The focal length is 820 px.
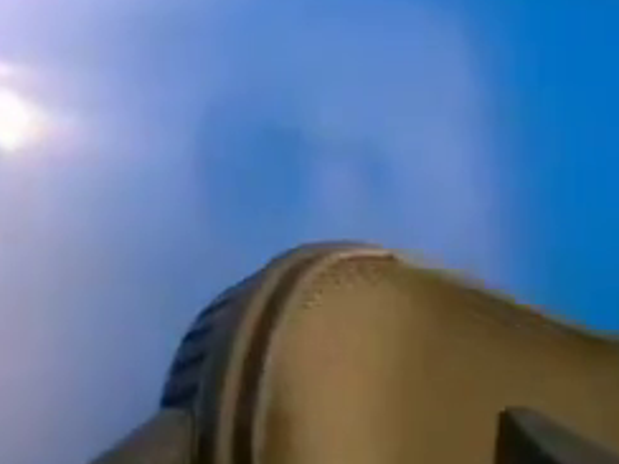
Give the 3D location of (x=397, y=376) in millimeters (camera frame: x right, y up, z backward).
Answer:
(15, -25, -143)

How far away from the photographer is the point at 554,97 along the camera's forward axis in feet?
0.839

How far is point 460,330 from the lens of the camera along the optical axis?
0.497 ft

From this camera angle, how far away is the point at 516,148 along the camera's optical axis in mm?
241

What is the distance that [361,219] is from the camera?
20.8 centimetres

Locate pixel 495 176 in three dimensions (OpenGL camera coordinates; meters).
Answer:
(0.051, 0.015, -0.234)

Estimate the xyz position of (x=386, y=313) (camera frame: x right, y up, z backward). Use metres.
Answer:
(0.013, -0.014, -0.145)

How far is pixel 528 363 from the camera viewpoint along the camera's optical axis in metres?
0.157

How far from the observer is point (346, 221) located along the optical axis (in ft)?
0.676

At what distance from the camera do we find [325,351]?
0.446 ft

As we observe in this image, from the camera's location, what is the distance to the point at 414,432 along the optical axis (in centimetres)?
14.1

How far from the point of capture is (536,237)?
0.231 metres
